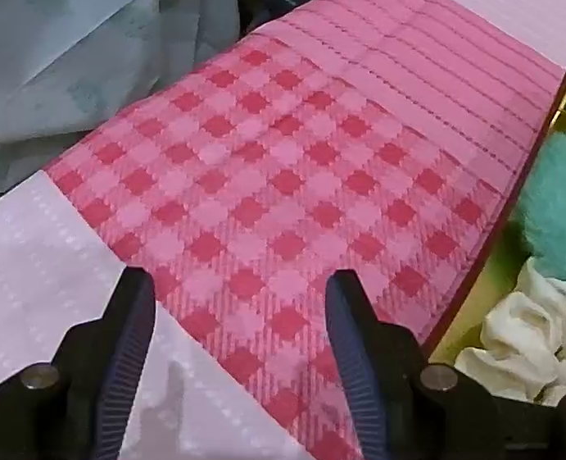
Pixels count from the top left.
[request] depth from camera for the point at <412, 69>
(in cm)
[reply] Somewhere near 29.6 cm.
[request] Need depth of the point at <378, 420> from the camera. (in cm)
[reply] 8.1 cm, roughly.
[request] The point at <471, 142> and the point at <498, 48>: which is further from the camera?
[reply] The point at <498, 48> lies farther out.
[request] distance camera the pink checked sheet at <263, 187>
(in cm)
[reply] Looks like 24.7 cm.
[request] Say which is nearer to the lens: the point at <517, 111> or the point at <271, 404>.
[reply] The point at <271, 404>.
[request] Could you estimate how far the point at <307, 389> is from the camera? (in cm)
[reply] About 20.1 cm from the camera.
